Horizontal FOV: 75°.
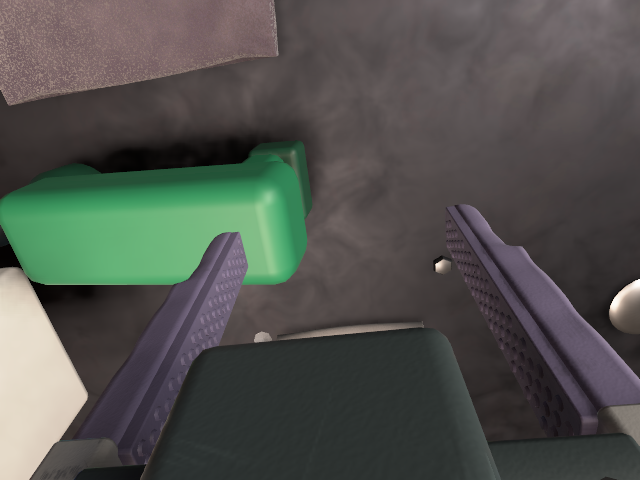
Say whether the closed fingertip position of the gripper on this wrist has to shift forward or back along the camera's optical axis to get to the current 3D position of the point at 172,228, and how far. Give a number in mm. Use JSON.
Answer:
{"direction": "forward", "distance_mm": 199}

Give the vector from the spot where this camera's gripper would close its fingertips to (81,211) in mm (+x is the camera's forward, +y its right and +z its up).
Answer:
(211, -226, 25)

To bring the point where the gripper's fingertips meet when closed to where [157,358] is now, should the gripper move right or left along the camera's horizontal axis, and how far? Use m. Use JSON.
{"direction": "left", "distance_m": 0.049}

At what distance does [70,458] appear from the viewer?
0.075 m

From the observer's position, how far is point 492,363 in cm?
65.0

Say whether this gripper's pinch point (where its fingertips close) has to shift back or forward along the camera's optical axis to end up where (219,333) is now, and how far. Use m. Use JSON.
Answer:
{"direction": "back", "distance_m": 0.036}

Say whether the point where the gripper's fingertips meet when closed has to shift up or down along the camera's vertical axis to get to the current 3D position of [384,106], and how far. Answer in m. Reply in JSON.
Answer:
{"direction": "up", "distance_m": 0.155}

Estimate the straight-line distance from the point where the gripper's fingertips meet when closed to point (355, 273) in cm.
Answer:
42.4

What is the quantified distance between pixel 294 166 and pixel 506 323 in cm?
38.8

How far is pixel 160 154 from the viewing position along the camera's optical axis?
0.522m

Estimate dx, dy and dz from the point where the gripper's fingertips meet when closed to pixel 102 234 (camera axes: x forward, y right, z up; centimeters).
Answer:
(21.7, -21.0, 0.4)

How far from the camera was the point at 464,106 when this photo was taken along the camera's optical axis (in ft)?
1.589

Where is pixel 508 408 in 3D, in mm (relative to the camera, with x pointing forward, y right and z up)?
(691, 312, -279)

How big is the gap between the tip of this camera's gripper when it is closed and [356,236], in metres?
0.396

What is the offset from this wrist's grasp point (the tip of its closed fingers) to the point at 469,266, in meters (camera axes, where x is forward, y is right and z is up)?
(-0.036, 0.038, -0.009)

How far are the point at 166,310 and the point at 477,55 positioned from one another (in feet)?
1.515

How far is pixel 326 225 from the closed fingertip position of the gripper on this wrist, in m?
0.389

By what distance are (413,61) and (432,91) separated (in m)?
0.040

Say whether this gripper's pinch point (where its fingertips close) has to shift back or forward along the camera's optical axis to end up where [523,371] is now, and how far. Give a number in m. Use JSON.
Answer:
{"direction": "back", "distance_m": 0.072}

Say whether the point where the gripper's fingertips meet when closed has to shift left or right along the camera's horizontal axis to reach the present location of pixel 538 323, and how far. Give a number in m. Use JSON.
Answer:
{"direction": "right", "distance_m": 0.040}
